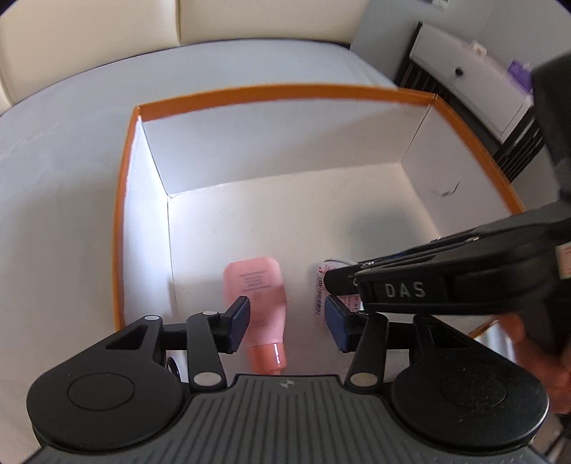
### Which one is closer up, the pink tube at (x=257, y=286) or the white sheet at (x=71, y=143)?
The pink tube.

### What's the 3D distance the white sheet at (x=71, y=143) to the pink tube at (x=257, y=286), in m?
~0.37 m.

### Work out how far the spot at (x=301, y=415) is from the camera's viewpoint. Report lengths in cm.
~5 cm.

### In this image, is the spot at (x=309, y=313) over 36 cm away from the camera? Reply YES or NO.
NO.

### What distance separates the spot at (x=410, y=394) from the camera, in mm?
~51 mm.

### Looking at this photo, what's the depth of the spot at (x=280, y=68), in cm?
~43 cm.

